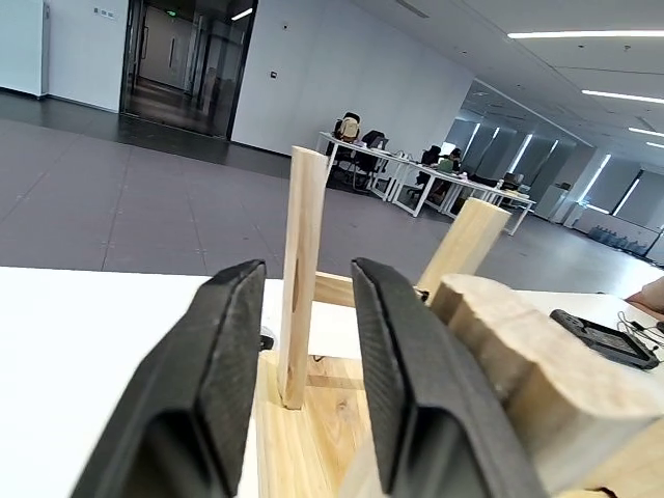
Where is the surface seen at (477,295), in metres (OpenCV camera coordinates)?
(0.036, 0.008, 0.076)

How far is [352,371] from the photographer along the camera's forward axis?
35.9 centimetres

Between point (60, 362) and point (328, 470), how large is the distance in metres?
0.25

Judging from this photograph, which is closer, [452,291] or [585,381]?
[585,381]

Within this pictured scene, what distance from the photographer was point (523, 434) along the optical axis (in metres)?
0.06

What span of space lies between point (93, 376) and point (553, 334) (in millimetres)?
341

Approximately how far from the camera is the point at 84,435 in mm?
232

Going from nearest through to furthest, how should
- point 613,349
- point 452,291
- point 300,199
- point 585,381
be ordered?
point 585,381, point 452,291, point 300,199, point 613,349

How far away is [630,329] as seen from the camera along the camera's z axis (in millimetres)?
855

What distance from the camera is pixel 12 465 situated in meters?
0.20

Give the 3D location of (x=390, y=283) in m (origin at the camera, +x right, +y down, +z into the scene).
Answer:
(0.015, 0.005, 0.076)

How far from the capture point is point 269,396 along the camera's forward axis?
29.2cm

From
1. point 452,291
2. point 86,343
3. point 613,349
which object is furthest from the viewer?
point 613,349

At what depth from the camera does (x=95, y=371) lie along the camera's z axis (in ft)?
0.92

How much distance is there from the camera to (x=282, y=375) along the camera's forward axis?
0.916 ft

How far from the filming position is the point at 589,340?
652 millimetres

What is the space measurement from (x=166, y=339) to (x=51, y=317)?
35.7cm

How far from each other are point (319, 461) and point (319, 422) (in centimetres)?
3.6

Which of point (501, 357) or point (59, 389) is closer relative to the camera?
point (501, 357)

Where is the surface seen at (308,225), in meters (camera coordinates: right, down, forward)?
(-0.014, -0.024, 0.202)

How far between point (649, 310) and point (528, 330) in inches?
58.18

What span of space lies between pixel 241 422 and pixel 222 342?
21mm

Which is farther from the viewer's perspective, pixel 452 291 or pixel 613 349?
pixel 613 349
